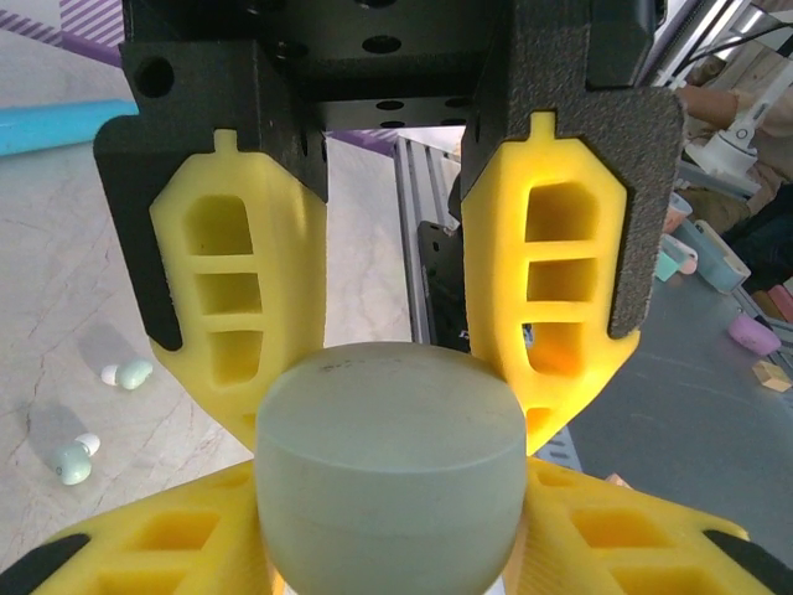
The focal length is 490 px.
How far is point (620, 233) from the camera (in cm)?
7.4
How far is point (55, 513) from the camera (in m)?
0.236
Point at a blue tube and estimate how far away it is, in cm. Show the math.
Pixel: (42, 127)
Edges: (66, 104), (69, 144)
Span in pixels = sqrt((69 - 66)^2 + (144 - 104)^2) = 40 px
Real span: about 3.3 cm
Depth = focal length * real span / span in pixels = 490 * 3.3 / 40 = 40.4 cm
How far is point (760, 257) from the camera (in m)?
1.260
